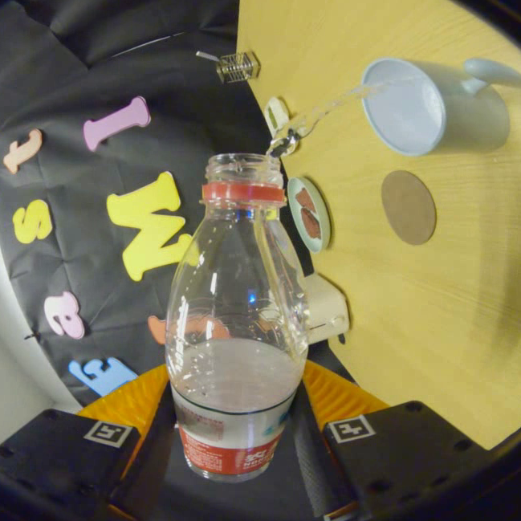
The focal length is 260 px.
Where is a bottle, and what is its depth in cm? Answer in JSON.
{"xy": [238, 306], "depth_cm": 8.7}
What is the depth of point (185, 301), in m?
0.09
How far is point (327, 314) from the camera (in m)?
0.54
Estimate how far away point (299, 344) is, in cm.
9.5
